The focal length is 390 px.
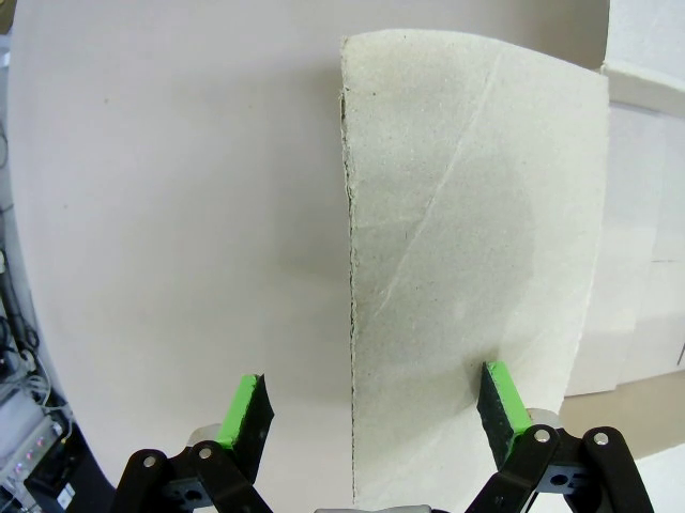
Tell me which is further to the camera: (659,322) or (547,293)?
(659,322)

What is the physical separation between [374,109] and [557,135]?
66 millimetres

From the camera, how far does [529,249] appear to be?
127 mm

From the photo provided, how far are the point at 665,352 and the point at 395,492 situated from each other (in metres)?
0.319

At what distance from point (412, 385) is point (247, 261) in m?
0.173

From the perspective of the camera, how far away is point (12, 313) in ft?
4.337

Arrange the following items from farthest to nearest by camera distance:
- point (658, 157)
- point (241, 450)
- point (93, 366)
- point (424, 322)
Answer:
point (93, 366) > point (658, 157) > point (424, 322) > point (241, 450)

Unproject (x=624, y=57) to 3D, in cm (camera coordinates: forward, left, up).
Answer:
(12.4, -12.8, 9.3)

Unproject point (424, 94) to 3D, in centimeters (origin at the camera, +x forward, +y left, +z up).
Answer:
(10.7, -2.4, 5.0)

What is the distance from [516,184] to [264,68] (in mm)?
184

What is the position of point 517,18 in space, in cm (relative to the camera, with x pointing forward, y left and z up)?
(20.6, -11.8, 16.4)

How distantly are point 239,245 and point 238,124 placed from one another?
85 mm

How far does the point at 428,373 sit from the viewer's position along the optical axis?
0.439ft

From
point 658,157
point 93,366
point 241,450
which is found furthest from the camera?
point 93,366

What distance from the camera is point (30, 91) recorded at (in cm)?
23.4

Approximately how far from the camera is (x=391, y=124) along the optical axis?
11.0 cm

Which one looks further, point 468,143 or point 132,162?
point 132,162

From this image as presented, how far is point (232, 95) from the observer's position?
0.235 m

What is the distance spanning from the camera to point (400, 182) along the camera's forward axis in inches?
4.46

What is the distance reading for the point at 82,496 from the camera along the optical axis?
123.1 centimetres

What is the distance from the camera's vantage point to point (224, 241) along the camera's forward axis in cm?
26.9

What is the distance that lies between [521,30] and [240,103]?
19.7cm
